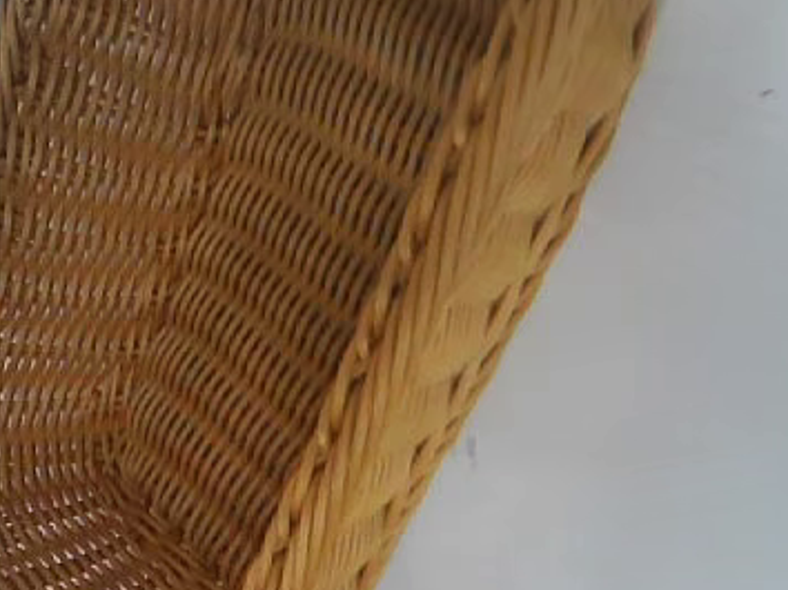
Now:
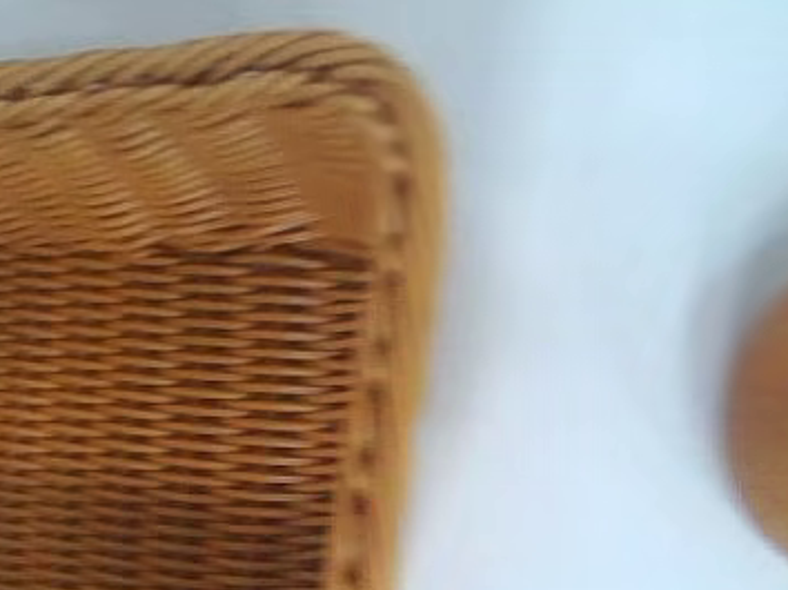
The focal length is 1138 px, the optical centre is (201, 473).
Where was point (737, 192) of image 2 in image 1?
out of view
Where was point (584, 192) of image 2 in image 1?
out of view
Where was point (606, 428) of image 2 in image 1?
out of view
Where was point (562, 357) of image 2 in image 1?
out of view
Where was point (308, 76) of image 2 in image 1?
out of view
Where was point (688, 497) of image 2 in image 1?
out of view
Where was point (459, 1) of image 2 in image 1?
out of view
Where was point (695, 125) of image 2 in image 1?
out of view
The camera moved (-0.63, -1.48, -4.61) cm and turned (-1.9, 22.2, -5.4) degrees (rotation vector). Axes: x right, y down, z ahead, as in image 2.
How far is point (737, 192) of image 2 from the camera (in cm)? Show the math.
Same point in image 1: out of view, so can't triangulate
Estimated depth: about 29.2 cm
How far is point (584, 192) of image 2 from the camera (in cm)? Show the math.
Same point in image 1: out of view, so can't triangulate
Estimated depth: about 30.8 cm
